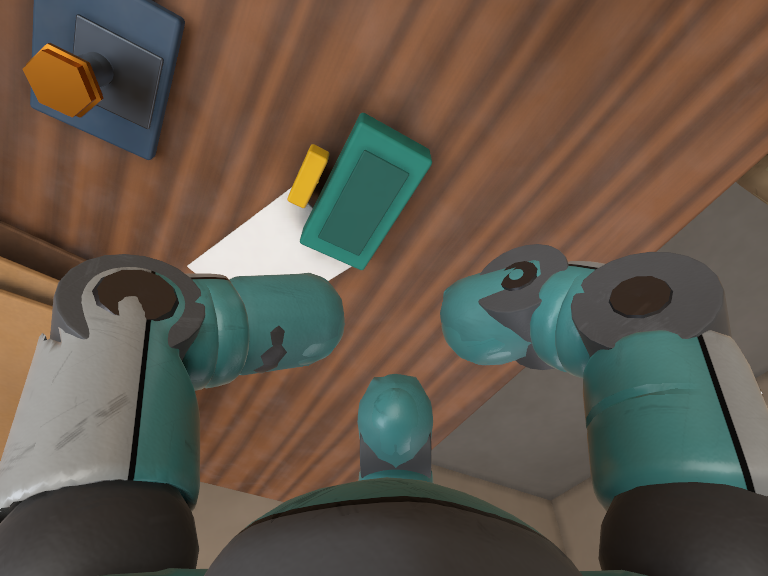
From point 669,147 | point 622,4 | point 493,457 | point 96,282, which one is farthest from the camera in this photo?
point 493,457

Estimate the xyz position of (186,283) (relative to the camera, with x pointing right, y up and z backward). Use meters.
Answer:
(-0.038, 0.001, -0.082)

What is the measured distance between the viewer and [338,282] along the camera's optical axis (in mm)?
549

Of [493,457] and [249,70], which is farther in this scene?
[493,457]

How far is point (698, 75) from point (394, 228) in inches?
12.64

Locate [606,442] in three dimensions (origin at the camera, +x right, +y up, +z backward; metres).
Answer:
(0.032, -0.022, -0.063)

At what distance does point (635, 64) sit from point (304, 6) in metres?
0.30

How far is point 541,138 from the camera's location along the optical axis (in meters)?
0.43

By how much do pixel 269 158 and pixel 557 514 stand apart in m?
2.62

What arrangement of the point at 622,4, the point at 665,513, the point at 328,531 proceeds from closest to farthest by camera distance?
the point at 328,531
the point at 665,513
the point at 622,4

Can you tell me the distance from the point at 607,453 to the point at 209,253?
20.53 inches

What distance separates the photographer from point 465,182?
1.521 feet

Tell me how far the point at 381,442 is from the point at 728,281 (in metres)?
1.80

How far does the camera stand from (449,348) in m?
0.62

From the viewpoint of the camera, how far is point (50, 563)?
0.05 m

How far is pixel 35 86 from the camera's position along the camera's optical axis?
1.092 ft

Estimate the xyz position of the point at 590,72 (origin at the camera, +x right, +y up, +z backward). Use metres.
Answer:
(0.189, 0.197, -0.396)

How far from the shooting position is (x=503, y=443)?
2.11 metres

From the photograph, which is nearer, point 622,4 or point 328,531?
point 328,531

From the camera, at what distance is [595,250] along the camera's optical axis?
0.52 metres

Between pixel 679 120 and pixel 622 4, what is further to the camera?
pixel 679 120

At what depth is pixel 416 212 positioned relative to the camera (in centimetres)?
48.7

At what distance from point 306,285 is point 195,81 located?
392 mm
